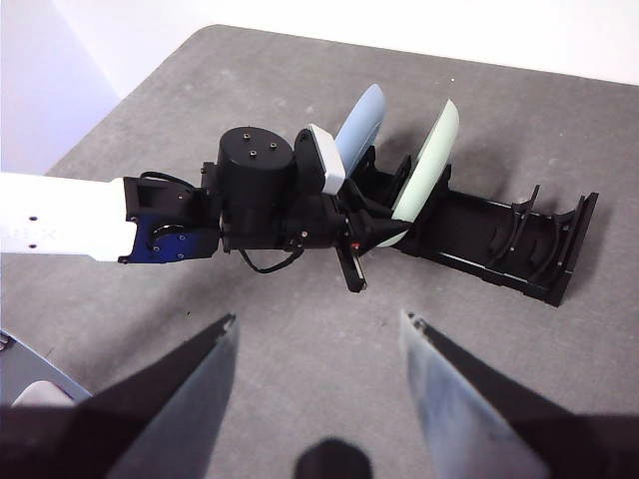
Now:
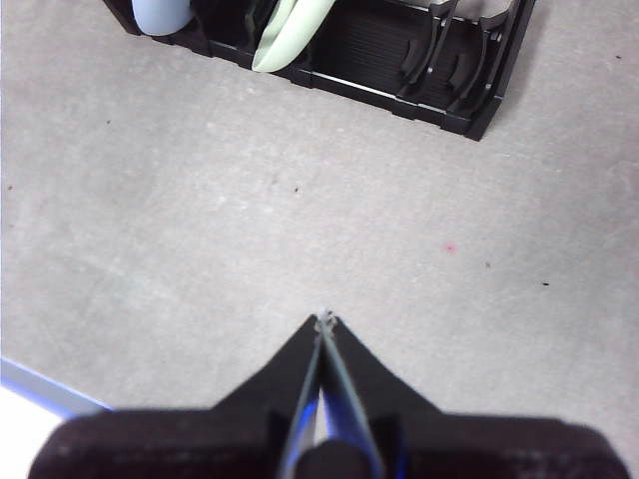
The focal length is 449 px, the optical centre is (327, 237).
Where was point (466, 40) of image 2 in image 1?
[542, 229]
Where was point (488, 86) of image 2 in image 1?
[560, 263]
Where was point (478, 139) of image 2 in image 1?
[557, 305]
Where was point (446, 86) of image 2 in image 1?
[528, 262]
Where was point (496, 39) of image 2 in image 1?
[567, 230]
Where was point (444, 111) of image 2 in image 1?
[526, 280]
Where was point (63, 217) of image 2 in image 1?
hidden
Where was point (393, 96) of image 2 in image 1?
[483, 266]
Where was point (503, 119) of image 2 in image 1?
[578, 291]
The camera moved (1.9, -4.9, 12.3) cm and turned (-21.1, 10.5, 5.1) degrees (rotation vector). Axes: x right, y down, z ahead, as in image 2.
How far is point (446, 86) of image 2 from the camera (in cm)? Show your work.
In image 1: (528, 262)
Lens distortion: small
Corrected for the turn = (528, 262) rotated by (21.1, -10.5, -5.1) degrees = (437, 81)
Disparity in x = 437 − 446 = -9 px, too small to triangulate
Depth ≈ 45.1 cm
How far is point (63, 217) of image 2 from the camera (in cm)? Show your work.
In image 1: hidden, so can't triangulate
Depth ≈ 45.6 cm
